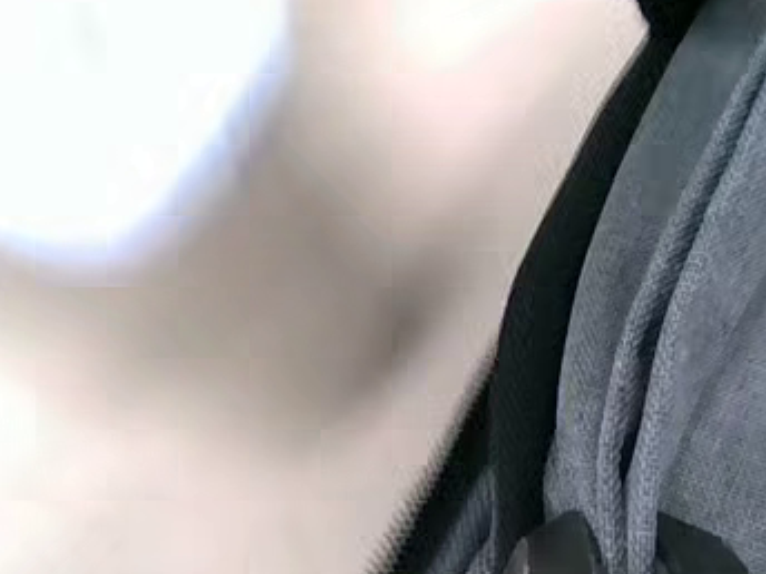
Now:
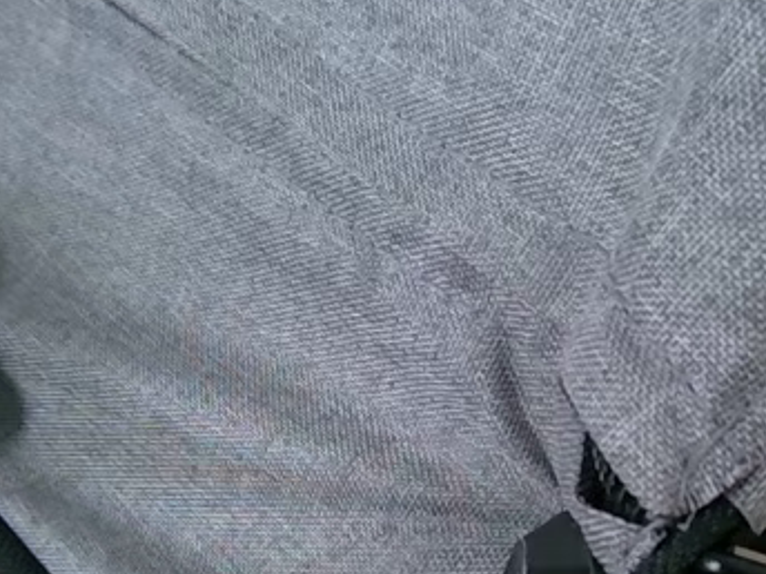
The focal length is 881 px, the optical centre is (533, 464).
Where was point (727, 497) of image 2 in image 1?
moved
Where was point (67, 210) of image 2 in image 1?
out of view
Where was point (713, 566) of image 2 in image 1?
moved
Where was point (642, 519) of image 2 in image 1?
moved
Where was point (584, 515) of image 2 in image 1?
moved
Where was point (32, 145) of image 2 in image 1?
out of view
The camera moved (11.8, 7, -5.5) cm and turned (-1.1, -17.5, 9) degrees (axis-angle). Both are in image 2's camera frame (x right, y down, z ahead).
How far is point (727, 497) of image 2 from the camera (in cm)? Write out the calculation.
In image 1: it moved, so can't triangulate
Depth ≈ 7.2 cm
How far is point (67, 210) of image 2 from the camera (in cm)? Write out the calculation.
In image 1: out of view, so can't triangulate
Depth ≈ 13.4 cm
